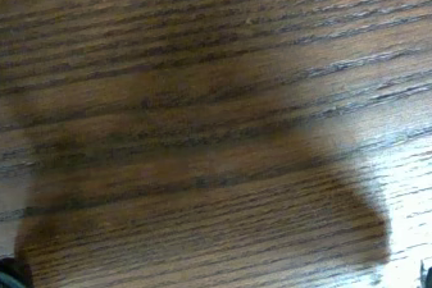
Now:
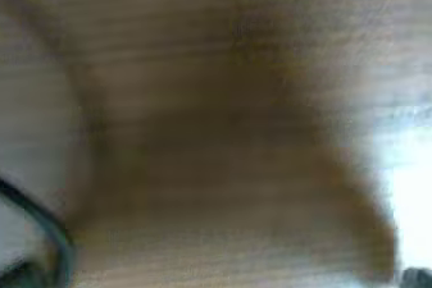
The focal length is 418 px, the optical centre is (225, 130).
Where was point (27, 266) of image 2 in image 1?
on the gripper
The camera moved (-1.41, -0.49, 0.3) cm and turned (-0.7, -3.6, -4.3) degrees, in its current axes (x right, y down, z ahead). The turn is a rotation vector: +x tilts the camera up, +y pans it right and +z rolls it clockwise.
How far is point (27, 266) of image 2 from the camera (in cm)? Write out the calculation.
Match in image 1: it moves with the camera, so can't triangulate
Depth ≈ 8.8 cm
